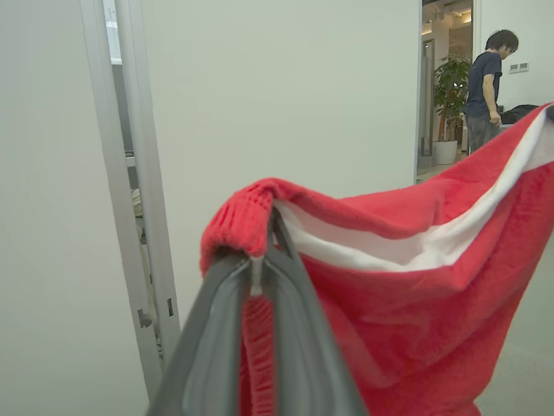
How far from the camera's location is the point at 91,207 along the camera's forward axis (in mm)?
416

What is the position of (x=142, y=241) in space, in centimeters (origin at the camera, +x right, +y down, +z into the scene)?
(-23.4, 5.9, 49.1)

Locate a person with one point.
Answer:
(486, 89)

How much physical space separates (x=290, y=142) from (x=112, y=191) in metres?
0.398

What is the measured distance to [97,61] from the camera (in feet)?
1.284

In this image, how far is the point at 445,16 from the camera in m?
3.859

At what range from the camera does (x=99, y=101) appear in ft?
1.317

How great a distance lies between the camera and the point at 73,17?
1.180 ft

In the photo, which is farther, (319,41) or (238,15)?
(319,41)

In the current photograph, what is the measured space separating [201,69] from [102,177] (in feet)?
0.841

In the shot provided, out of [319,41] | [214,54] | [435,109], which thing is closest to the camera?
[214,54]

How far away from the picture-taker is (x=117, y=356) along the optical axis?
18.60 inches

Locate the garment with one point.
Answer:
(420,292)

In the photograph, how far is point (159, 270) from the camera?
20.02 inches

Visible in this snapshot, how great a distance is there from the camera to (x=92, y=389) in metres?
0.450

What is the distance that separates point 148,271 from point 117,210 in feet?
0.426

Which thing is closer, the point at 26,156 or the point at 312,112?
the point at 26,156

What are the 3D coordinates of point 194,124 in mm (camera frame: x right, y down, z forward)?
(-149, -151, 512)

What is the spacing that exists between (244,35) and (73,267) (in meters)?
0.510
